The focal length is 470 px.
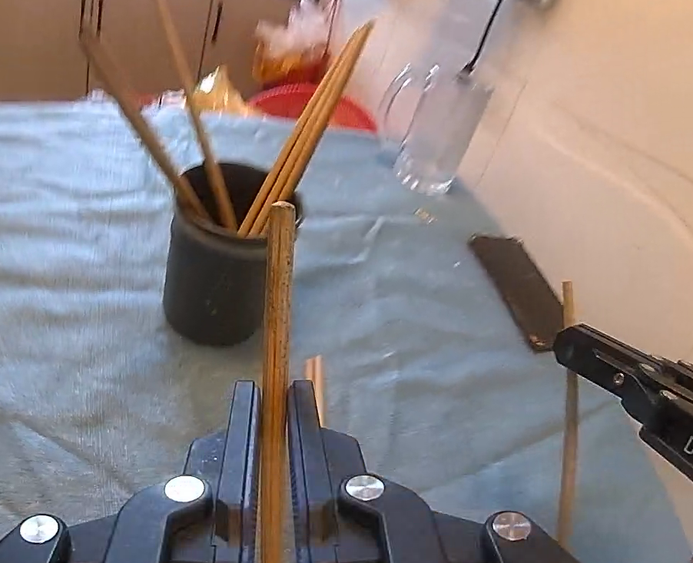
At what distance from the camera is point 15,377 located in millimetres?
234

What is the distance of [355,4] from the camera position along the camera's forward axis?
1.119 meters

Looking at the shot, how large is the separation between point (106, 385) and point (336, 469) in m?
0.229

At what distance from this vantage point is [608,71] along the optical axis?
51.9 cm

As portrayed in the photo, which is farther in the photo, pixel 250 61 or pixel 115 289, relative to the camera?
pixel 250 61

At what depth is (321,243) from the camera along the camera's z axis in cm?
43.6

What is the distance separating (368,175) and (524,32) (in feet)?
1.250

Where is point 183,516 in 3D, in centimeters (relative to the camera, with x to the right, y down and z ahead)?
(-2.5, 3.8, 6.5)

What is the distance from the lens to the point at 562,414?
14.83 inches

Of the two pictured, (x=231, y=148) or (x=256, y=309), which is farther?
(x=231, y=148)

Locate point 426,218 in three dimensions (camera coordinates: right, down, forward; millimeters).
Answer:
(94, -72, 539)

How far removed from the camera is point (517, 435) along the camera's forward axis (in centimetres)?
34.4

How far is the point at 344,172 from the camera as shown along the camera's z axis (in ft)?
1.827

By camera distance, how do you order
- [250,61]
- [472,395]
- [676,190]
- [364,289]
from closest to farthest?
[472,395], [364,289], [676,190], [250,61]

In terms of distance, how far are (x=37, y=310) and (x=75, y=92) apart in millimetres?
1313

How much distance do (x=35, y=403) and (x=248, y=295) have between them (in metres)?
0.150

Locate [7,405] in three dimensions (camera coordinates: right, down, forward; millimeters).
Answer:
(-196, 76, 219)

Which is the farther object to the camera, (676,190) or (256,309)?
(676,190)

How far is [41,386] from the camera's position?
23.8cm

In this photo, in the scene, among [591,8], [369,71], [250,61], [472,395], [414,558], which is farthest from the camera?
[250,61]

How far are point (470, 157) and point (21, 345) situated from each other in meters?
0.737

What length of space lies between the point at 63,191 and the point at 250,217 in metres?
0.212

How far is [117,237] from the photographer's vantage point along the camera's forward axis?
35.3 centimetres
